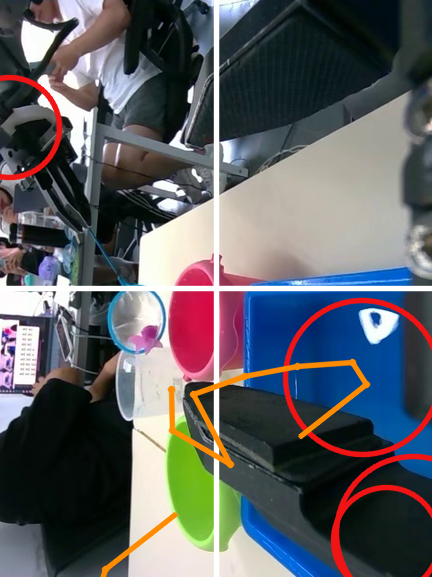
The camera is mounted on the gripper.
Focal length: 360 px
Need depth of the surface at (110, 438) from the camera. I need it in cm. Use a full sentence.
The estimated depth of the surface at (110, 438) from the camera is 98.8 cm.
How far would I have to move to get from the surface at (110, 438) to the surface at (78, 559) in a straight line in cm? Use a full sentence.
The distance of the surface at (110, 438) from the surface at (78, 559) is about 29.7 cm.
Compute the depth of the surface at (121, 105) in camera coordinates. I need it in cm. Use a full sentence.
Relative to the camera, the surface at (121, 105) sits at a depth of 141.8 cm.
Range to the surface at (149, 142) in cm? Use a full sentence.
The picture puts the surface at (149, 142) at a depth of 127.9 cm.
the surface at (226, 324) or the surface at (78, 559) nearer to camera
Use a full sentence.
Comparing the surface at (226, 324) with the surface at (78, 559), the nearer to the camera is the surface at (226, 324).
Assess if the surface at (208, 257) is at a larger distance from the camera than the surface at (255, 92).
yep
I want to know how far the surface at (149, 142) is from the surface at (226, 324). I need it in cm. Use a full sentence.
The estimated distance from the surface at (226, 324) to the surface at (149, 142) is 116.5 cm.
